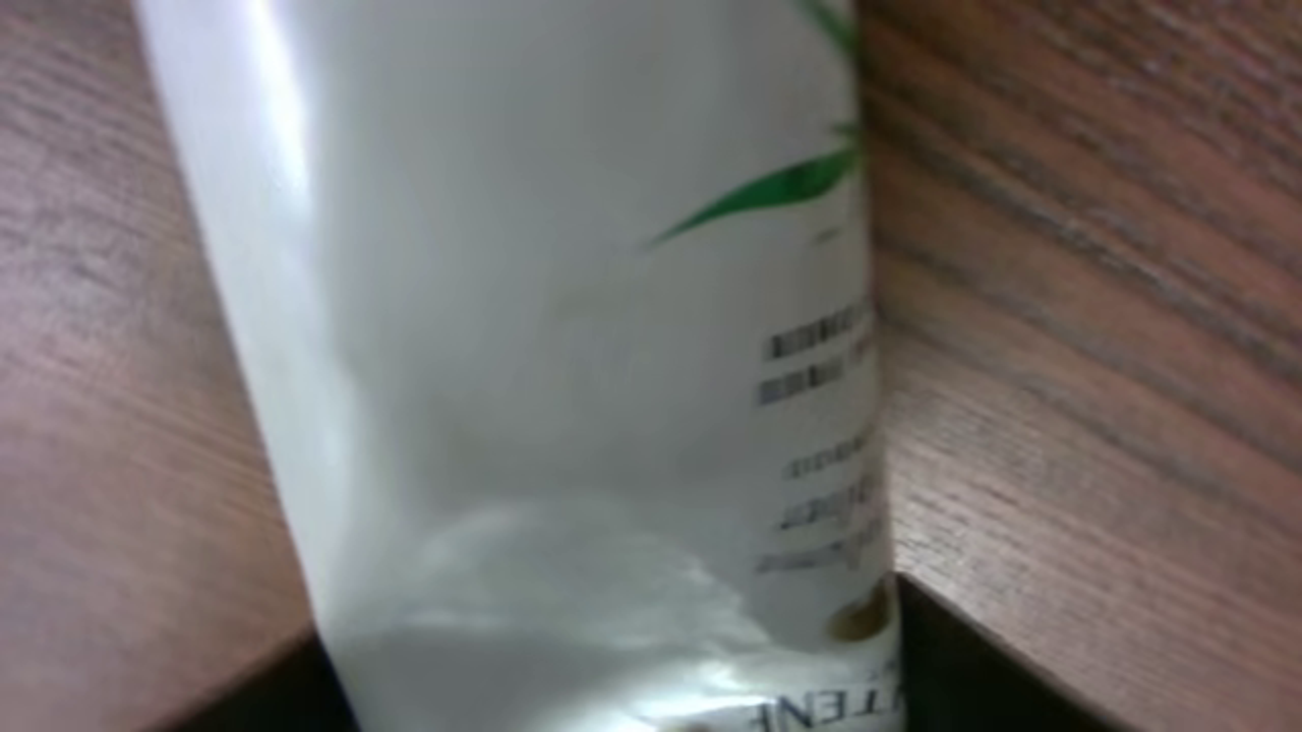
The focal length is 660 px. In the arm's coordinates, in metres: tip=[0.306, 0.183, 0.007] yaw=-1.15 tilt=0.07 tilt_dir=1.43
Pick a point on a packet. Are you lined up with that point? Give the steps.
Packet: at (525, 192)
Spot straight below the gripper: (650, 534)
Gap right in the image ≈ -0.009 m
Gap up in the image ≈ 0.060 m
Image right, in the arm's axes = (cos(yaw), sin(yaw)) = (cos(-1.15), sin(-1.15)) = (0.408, -0.913)
Image up, in the arm's axes = (-sin(yaw), cos(yaw)) = (0.913, 0.408)
Move = gap right * image right + gap up * image up = -0.009 * (0.408, -0.913) + 0.060 * (0.913, 0.408) = (0.051, 0.033) m
Goal = tip + move = (0.306, 0.183) + (0.051, 0.033) = (0.357, 0.216) m
Distance to move = sqrt(0.051^2 + 0.033^2) = 0.061 m
Lined up (within 0.02 m)? 0.061 >= 0.02, so no
